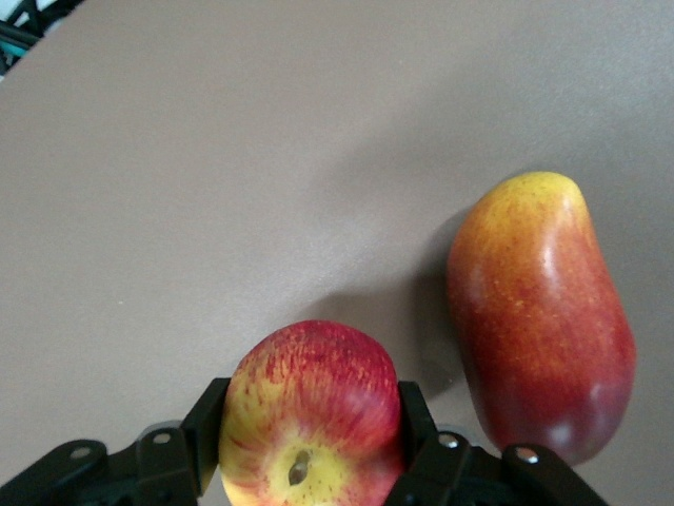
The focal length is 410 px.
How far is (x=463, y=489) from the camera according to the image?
0.315 feet

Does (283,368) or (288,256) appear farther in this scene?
(288,256)

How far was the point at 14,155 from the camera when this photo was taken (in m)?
0.235

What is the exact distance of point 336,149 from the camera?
0.688 feet

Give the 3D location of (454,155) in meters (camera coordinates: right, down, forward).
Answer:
(0.056, -0.050, 0.201)

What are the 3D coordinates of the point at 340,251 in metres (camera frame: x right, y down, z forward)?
(0.000, -0.003, 0.212)

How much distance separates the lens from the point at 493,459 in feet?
0.371

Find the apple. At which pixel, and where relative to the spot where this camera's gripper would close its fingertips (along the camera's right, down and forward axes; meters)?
(311,415), offset (0.001, -0.014, -0.040)

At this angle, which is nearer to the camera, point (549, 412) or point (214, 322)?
point (549, 412)

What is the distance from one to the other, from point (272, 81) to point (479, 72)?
0.343 ft

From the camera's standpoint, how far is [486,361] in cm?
15.9

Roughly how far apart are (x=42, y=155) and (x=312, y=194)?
160mm

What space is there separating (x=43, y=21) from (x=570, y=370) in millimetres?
313

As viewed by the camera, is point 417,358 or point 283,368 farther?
point 417,358

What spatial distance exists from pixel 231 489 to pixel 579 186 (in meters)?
0.196

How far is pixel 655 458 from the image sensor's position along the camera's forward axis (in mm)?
197

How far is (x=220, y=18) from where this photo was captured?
0.703ft

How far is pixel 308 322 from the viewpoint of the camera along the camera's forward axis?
0.152 m
